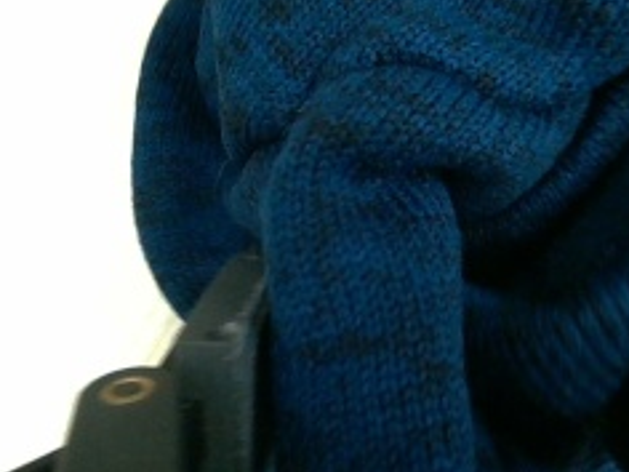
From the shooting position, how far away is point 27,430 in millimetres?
152

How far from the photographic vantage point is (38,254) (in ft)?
0.526

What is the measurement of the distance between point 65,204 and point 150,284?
0.031 metres

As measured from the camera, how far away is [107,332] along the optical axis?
15.8 centimetres

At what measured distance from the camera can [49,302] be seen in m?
0.158

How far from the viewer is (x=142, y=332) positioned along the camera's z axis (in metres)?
0.158

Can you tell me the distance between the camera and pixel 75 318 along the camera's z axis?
15.8cm

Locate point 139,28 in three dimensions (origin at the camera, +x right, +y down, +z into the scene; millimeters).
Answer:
(-49, -60, 173)

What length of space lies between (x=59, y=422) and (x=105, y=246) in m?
0.046

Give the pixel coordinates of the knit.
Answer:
(371, 372)

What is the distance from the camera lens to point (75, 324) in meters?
0.158

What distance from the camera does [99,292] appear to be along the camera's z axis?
0.159 metres

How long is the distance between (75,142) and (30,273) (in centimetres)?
3.7

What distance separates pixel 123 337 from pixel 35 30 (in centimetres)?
8.9

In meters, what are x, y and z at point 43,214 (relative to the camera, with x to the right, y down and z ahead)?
(-0.071, -0.006, 0.162)
